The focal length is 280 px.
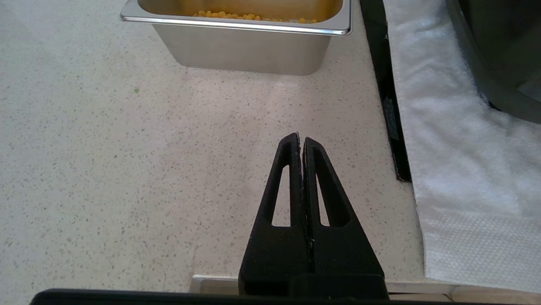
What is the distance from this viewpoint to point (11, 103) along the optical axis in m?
0.355

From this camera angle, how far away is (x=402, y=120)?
31.8 cm

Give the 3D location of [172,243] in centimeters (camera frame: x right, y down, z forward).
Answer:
(-9.6, 8.4, 26.4)

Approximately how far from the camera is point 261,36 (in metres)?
0.295

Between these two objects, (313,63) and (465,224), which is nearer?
(465,224)

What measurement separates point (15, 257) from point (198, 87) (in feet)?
0.852

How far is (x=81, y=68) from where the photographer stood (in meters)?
0.379

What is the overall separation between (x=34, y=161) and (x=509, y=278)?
50.0 cm

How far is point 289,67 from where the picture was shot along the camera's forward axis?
345 mm

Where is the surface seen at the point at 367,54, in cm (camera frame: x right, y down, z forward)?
(13.2, -14.0, 37.5)

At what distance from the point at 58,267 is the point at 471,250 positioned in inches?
15.23

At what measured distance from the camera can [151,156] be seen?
30.9cm

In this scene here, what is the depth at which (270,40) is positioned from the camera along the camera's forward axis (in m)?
0.298

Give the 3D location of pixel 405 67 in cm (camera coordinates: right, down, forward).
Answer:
(17.4, -11.7, 35.5)

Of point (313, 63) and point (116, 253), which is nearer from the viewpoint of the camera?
point (116, 253)

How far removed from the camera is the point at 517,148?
29.7cm

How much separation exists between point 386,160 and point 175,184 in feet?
0.755

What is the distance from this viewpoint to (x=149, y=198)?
11.25 inches

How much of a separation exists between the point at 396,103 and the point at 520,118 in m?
0.136

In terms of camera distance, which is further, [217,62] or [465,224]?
[217,62]
